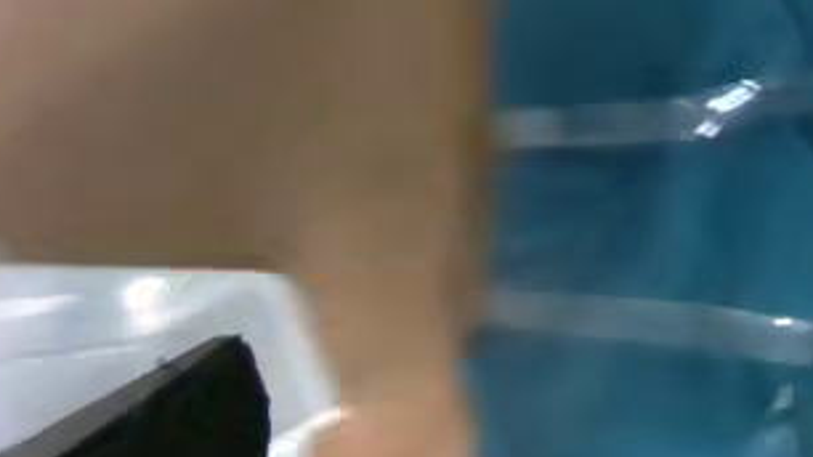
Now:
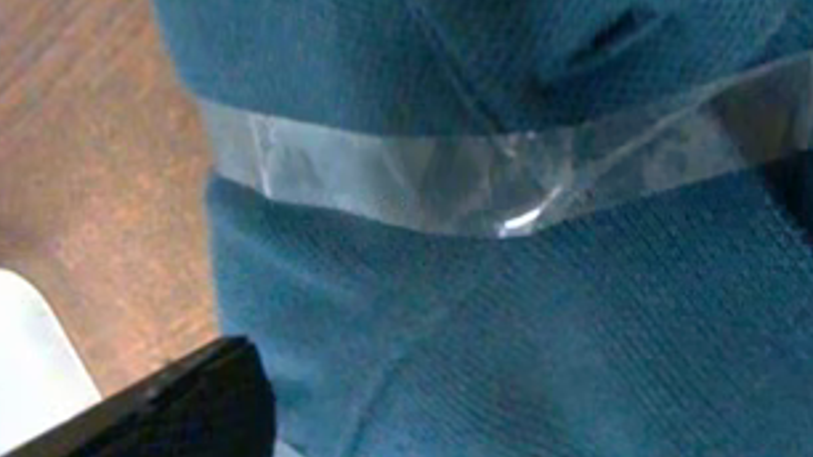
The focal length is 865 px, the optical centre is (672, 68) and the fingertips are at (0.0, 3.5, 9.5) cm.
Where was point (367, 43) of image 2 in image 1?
[627, 63]
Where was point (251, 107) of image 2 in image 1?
[556, 104]
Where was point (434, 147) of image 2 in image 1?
[658, 104]
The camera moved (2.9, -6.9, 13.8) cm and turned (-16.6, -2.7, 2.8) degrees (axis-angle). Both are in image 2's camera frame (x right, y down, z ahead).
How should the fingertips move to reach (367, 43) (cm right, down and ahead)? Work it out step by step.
Match in image 1: (627, 63)
Lens distortion: small
With the camera's turn undone = (627, 63) rotated by (16.6, 2.7, -2.8) degrees = (660, -194)
Disparity in x = 660 − 367 = 293 px
Pixels from centre = 660 − 672 = -12 px
Depth = (focal length × move right − pixels from centre × move ahead) ÷ disparity = (865 × 2.9 − (-12) × 13.8) ÷ 293 = (2508.5 − (-165.6)) ÷ 293 = 2674.1 ÷ 293 = 9.1 cm
Right of the camera = (x − centre x) × depth ÷ focal length = (367 − 672) × 9.1 ÷ 865 = -3.2 cm
Down from the camera = (y − centre y) × depth ÷ focal length = (43 − 68) × 9.1 ÷ 865 = -0.3 cm
Offset = (right, down, depth) − fingertips = (-3.2, -0.3, 9.1) − (0.0, 3.5, 9.5) = (-3.2, -3.8, -0.4) cm
Between the fingers? no
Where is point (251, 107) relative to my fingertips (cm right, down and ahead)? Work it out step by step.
Match in image 1: (556, 104)
Lens distortion: small
With the camera's turn undone = (556, 104) rotated by (16.6, 2.7, -2.8) degrees = (590, -146)
Disparity in x = 590 − 251 = 339 px
Pixels from centre = 590 − 672 = -82 px
Depth = (focal length × move right − pixels from centre × move ahead) ÷ disparity = (865 × 2.9 − (-82) × 13.8) ÷ 339 = (2508.5 − (-1131.6)) ÷ 339 = 3640.1 ÷ 339 = 10.7 cm
Right of the camera = (x − centre x) × depth ÷ focal length = (251 − 672) × 10.7 ÷ 865 = -5.2 cm
Down from the camera = (y − centre y) × depth ÷ focal length = (107 − 68) × 10.7 ÷ 865 = 0.5 cm
Offset = (right, down, depth) − fingertips = (-5.2, 0.5, 10.7) − (0.0, 3.5, 9.5) = (-5.2, -3.0, 1.2) cm
Between the fingers? no
